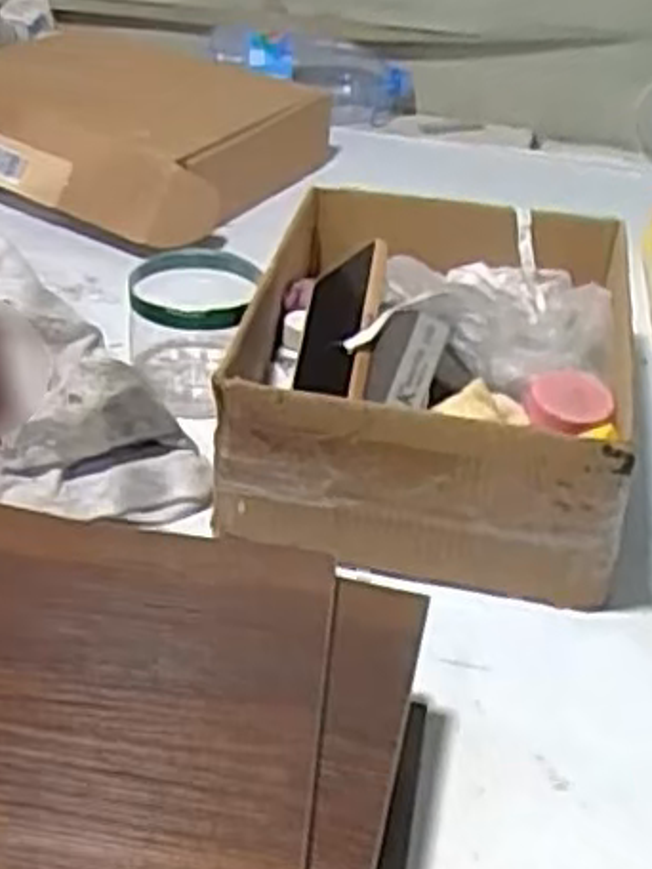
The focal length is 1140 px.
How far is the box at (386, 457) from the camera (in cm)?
81.5
